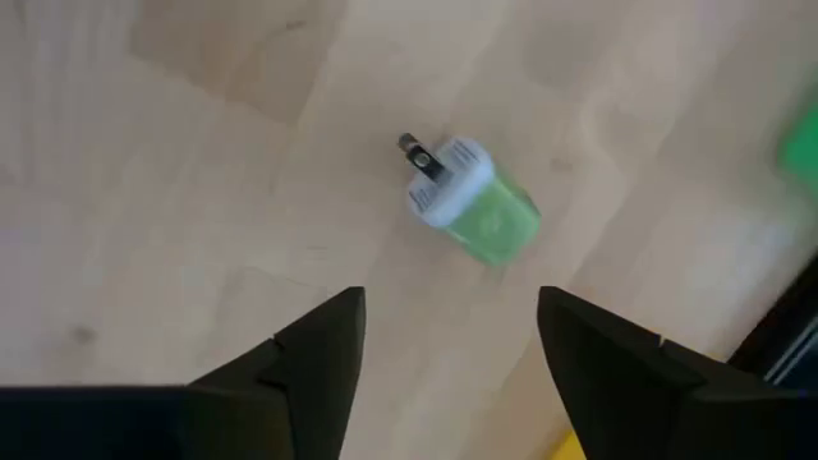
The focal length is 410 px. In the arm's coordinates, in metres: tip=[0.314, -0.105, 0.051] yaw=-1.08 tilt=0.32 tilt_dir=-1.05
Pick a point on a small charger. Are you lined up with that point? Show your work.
Small charger: at (469, 201)
Where the gripper would land: (393, 234)
Gap right in the image ≈ 0.016 m
Gap up in the image ≈ 0.020 m
Image right, in the arm's axes = (cos(yaw), sin(yaw)) = (cos(-1.08), sin(-1.08)) = (0.471, -0.882)
Image up, in the arm's axes = (-sin(yaw), cos(yaw)) = (0.882, 0.471)
Move = gap right × image right + gap up × image up = 0.016 × (0.471, -0.882) + 0.020 × (0.882, 0.471) = (0.025, -0.005) m
Goal = tip + move = (0.314, -0.105) + (0.025, -0.005) = (0.339, -0.110) m
Length of the move = √(0.025² + (-0.005)²) = 0.025 m
Lined up (within 0.02 m)? 0.025 ≥ 0.02, so no
